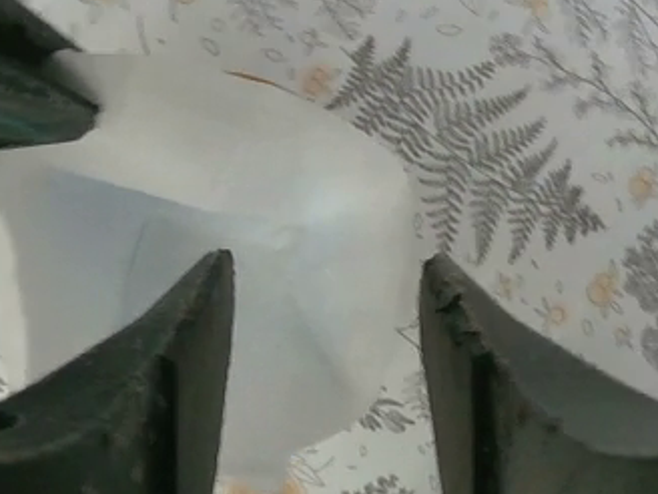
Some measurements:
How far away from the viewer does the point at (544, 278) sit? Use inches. 16.0 in.
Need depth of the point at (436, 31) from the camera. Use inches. 15.6 in.
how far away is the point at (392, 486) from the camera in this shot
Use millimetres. 408 mm.
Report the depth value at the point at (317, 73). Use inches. 15.4 in.
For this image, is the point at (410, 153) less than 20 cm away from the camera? Nope.
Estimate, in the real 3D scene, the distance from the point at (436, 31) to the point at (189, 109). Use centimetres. 25.6 cm.
